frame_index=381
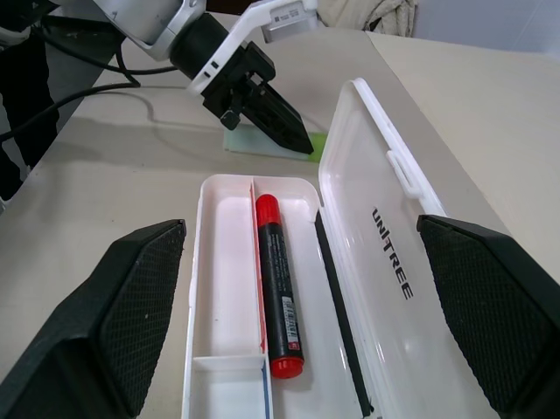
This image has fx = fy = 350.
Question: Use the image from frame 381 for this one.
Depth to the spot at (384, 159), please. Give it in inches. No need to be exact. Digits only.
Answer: 7

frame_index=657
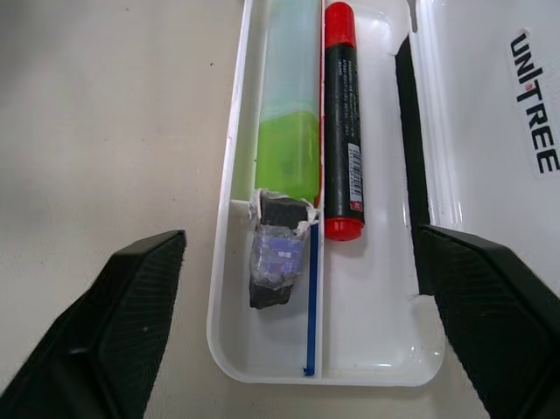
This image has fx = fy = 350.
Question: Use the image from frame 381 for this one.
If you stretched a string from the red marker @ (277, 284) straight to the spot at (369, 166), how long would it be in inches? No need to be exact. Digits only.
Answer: 3

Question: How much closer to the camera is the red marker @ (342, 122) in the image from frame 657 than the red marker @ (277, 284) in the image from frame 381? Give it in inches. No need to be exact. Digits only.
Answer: 2

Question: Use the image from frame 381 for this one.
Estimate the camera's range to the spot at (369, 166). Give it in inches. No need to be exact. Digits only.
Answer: 8

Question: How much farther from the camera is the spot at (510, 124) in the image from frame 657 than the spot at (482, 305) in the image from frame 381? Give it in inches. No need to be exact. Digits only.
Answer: 2

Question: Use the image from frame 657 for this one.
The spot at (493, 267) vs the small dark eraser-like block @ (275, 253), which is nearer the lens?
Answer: spot at (493, 267)

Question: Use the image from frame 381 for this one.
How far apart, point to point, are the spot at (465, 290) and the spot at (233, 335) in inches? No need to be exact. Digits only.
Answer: 6

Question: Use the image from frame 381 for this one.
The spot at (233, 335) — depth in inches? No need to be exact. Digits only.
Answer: 8

